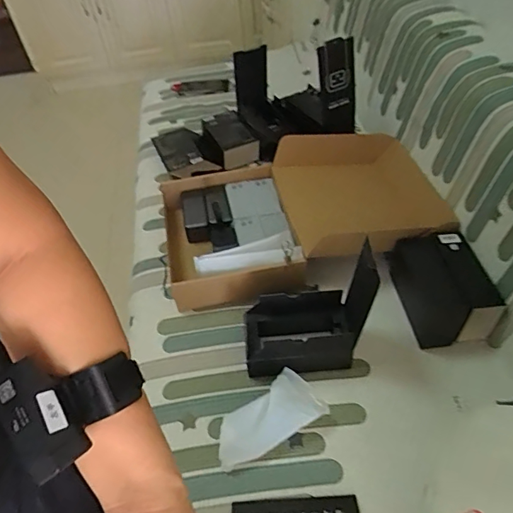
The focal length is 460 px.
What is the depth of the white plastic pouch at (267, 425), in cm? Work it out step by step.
Opposite edges: (221, 468), (324, 401)
Real size ≈ 19.3 cm
Size in the image = sqrt((324 - 221)^2 + (468 - 401)^2) = 123 px
Depth = focal length * real size / size in the image = 460 * 19.3 / 123 = 72.2 cm
